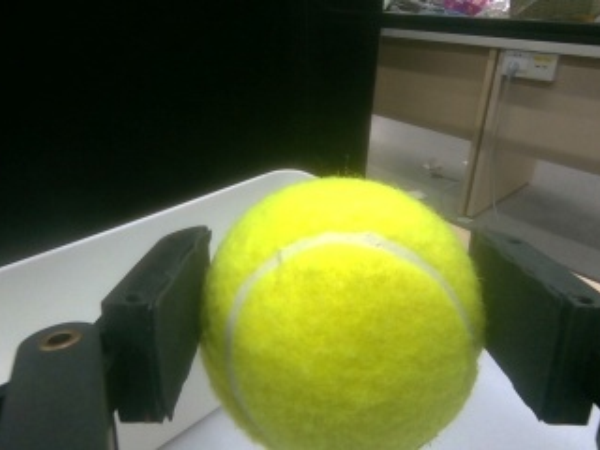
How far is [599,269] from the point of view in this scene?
1.503 meters

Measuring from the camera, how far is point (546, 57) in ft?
4.430

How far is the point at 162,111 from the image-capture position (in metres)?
0.992

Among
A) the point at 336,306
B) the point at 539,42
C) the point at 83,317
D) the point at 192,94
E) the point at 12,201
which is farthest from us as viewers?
the point at 539,42

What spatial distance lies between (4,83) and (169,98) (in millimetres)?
338

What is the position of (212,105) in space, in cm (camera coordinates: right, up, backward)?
(-23.5, 32.1, -109.7)

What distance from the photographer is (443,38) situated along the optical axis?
1498mm

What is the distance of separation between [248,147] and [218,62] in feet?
0.882

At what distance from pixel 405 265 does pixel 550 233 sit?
6.348 feet

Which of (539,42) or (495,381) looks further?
(539,42)

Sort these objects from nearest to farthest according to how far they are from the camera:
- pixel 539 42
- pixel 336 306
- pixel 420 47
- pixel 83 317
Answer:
1. pixel 336 306
2. pixel 83 317
3. pixel 539 42
4. pixel 420 47

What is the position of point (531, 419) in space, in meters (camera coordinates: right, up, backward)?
(0.138, -0.116, -0.241)

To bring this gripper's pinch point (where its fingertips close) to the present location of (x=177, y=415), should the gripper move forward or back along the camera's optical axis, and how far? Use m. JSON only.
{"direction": "forward", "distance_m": 0.109}

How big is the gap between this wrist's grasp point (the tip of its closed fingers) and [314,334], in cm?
4.2

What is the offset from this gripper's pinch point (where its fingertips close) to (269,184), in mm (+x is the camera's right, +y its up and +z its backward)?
(-34, 39, -215)

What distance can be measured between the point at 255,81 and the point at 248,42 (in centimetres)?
11.0

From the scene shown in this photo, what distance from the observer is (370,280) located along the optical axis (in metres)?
0.072

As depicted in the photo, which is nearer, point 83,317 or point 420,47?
point 83,317

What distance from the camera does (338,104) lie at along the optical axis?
1.342m

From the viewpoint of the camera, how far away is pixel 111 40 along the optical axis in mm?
846

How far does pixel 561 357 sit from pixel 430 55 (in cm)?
179.7

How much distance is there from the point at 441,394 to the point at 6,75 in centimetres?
92.5

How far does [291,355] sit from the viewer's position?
7.4 centimetres

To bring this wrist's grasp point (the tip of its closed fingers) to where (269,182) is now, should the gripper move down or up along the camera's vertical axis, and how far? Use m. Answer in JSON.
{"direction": "up", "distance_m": 0.040}

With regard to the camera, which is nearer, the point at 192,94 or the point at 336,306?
the point at 336,306

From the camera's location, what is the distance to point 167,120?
1.014m

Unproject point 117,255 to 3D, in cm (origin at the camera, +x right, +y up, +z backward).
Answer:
(-11.7, -2.0, -26.1)
